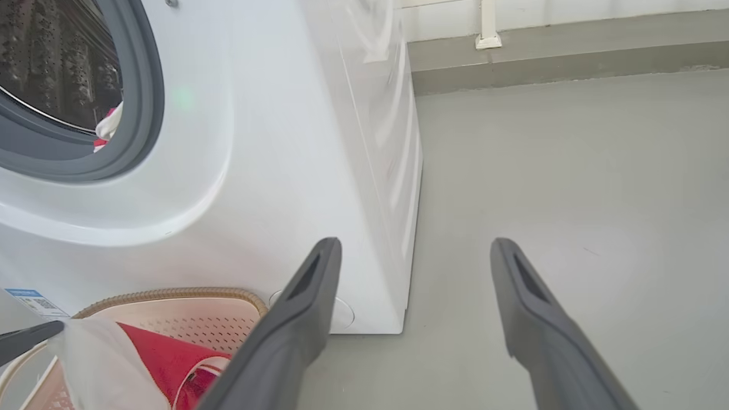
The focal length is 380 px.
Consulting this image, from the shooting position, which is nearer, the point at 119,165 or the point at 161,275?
the point at 119,165

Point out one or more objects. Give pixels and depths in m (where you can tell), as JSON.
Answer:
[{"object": "grey rubber ring", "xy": [136, 66]}, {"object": "cream basket", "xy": [174, 293], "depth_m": 0.458}, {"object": "uncovered steel drum", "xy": [13, 27], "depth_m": 0.474}, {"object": "white washing machine", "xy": [281, 105], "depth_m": 0.268}]

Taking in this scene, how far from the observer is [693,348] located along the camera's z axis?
37.8 cm

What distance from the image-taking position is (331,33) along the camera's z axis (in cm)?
25.9

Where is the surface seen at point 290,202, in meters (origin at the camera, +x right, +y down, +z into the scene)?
(-0.064, -0.002, 0.334)

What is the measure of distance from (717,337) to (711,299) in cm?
4.9

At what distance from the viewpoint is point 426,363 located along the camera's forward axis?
1.477 ft

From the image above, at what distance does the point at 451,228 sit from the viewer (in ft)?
1.943

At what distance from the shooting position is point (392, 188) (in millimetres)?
425

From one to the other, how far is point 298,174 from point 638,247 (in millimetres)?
470

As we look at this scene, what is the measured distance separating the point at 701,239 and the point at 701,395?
221mm

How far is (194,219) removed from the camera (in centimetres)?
37.3

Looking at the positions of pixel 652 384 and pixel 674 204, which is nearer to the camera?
pixel 652 384

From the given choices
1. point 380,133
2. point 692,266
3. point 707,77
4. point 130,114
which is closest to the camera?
point 130,114

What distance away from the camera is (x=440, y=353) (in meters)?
0.455

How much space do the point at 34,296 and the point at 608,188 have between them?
86.0cm

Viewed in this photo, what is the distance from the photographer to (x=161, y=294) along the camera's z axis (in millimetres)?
462

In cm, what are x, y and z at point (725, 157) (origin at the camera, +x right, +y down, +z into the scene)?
(59.4, -7.7, 55.0)
